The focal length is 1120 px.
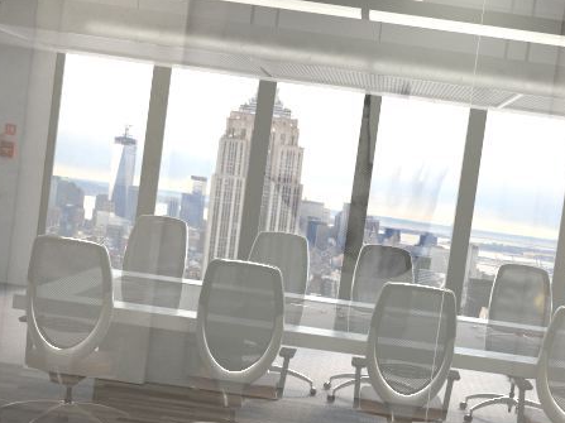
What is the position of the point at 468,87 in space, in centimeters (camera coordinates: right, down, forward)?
(60, -40, 360)

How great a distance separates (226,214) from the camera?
369cm

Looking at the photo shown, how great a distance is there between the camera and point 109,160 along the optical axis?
3.71m

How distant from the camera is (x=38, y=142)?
3.73 metres

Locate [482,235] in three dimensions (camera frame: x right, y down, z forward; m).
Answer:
(0.65, 0.08, 3.62)

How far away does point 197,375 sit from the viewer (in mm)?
3712

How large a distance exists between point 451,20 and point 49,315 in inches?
64.0

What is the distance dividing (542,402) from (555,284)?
0.39 metres

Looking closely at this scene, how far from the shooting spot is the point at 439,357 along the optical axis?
3.64 meters

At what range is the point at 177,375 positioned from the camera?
3.72 m

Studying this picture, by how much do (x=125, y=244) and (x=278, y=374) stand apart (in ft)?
2.16

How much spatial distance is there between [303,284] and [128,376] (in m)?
0.66

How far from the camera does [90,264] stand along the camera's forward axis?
3733mm

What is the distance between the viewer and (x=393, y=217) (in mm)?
3638

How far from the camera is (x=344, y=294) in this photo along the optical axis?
3.66 meters

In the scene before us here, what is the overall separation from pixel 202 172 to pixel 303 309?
0.56 metres

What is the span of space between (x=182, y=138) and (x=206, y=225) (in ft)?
0.96

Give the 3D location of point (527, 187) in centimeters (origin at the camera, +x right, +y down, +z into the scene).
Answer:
(80, -8, 360)
